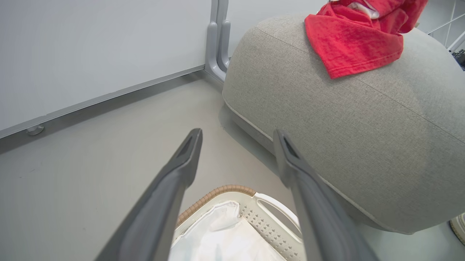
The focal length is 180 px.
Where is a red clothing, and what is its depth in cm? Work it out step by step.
Pixel: (356, 47)
Opposite edges: (310, 44), (415, 21)
Size in the image = √((415 − 310)² + (44 − 21)²) = 107 px
Physical size ≈ 18.1 cm
Depth = focal length × physical size / size in the image = 180 × 18.1 / 107 = 30.4 cm
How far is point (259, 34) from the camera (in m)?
0.379
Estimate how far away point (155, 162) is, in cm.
43.4
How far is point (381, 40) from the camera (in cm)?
27.3
